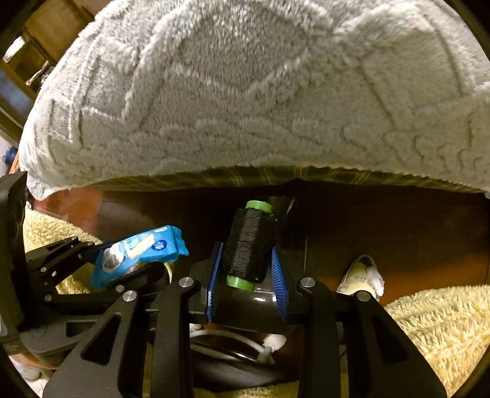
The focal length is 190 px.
Side to side, the width of the spool is about 3 centimeters.
The camera is separated from the wipe pack by 14 centimeters.
